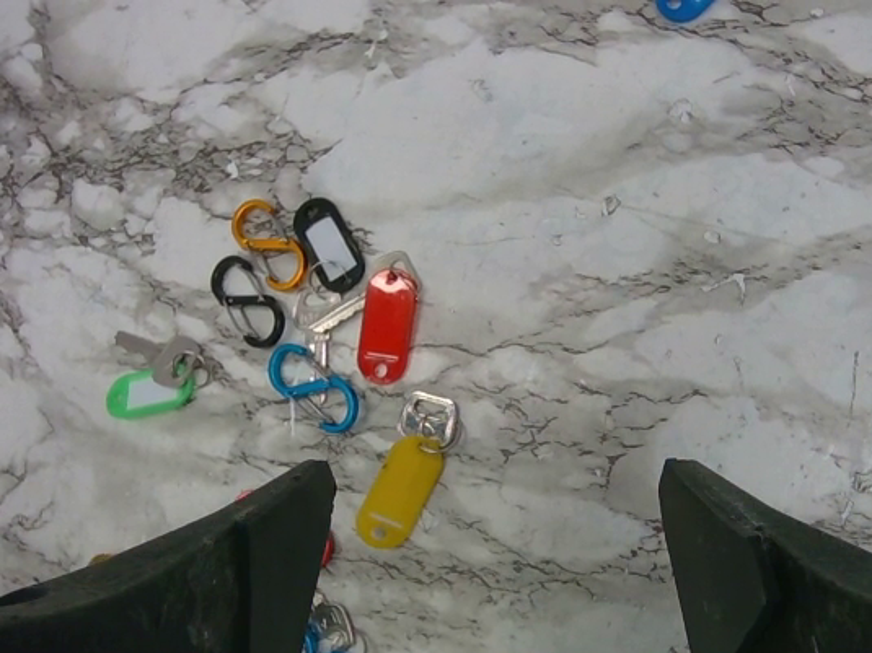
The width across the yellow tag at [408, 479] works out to 2 centimetres.
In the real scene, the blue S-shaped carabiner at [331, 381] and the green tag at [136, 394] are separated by 11 centimetres, point to point.
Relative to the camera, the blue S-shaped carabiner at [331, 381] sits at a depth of 27 centimetres.
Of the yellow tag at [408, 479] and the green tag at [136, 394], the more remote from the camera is the green tag.
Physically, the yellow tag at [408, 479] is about 5 centimetres in length.
